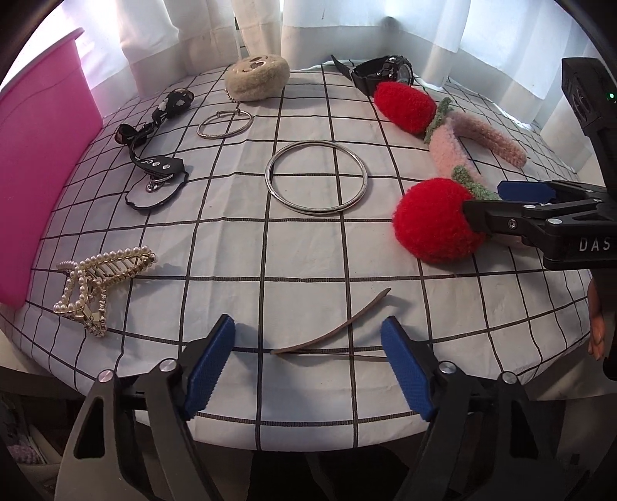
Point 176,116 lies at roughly 0.201 m from the camera.
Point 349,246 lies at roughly 0.138 m from the camera.
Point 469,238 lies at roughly 0.114 m from the camera.
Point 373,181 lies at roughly 0.159 m from the camera.
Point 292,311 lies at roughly 0.122 m from the camera.
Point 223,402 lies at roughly 0.098 m from the camera.
